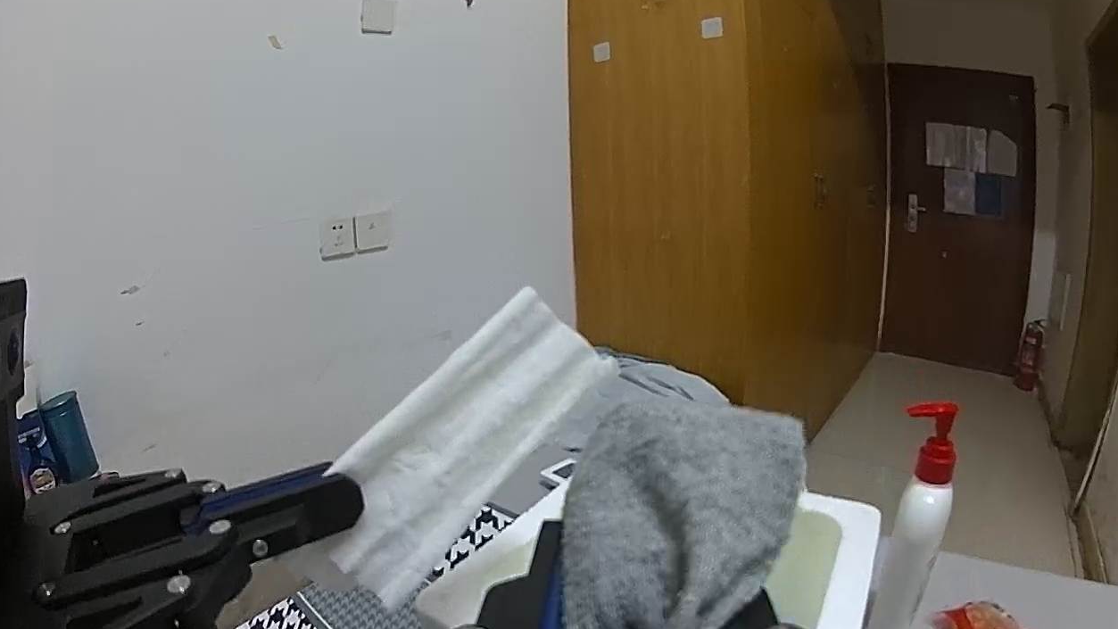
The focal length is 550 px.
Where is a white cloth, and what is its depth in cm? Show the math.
Pixel: (437, 455)
Endpoints: (403, 399), (498, 486)
Span in the image = √((498 - 403)² + (486 - 399)²) = 129 px
Actual span ≈ 4.1 cm
Distance from the camera = focal length × actual span / span in the image = 550 × 4.1 / 129 = 17.5 cm
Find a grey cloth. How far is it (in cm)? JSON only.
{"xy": [680, 503], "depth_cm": 8.6}
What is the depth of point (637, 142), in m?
1.409
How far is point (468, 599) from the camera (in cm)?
21.4
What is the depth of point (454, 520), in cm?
16.5
